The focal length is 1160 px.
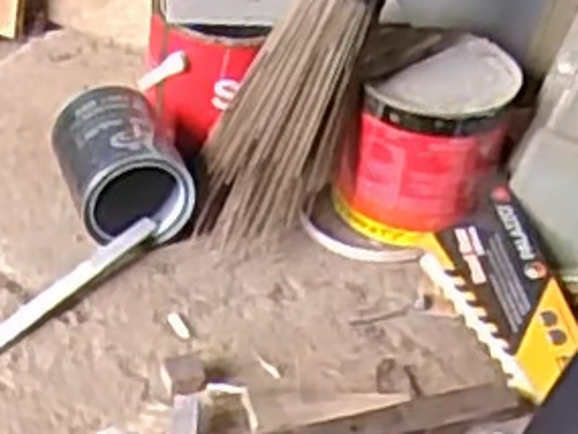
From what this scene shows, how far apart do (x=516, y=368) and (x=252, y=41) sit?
15.26 inches

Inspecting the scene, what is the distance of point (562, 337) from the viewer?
996mm

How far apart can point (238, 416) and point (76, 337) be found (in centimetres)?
15.9

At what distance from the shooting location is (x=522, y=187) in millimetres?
1121

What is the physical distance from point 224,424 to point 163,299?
156mm

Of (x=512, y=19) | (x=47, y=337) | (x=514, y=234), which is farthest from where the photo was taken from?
(x=512, y=19)

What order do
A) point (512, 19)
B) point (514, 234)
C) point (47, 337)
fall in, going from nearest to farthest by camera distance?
point (47, 337) < point (514, 234) < point (512, 19)

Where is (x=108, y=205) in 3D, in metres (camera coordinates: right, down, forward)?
(-0.165, -0.011, 1.056)

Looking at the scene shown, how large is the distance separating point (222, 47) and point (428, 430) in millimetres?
415

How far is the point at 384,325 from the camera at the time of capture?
1061 millimetres

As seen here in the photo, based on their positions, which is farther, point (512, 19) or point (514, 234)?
point (512, 19)

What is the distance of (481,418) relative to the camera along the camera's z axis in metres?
0.93

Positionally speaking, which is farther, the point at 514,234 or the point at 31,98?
the point at 31,98

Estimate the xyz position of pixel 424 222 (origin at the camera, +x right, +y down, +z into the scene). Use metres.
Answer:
(0.130, 0.006, 1.162)

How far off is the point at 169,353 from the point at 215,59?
0.977 ft

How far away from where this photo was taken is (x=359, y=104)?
111.4cm

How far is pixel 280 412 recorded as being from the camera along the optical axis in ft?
3.04

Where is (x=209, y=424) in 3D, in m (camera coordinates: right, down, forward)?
(-0.064, 0.169, 0.936)

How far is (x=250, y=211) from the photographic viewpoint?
43.26 inches

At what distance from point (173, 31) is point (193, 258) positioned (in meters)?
0.23

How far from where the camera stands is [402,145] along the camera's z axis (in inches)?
43.42

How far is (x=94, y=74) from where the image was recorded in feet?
4.49
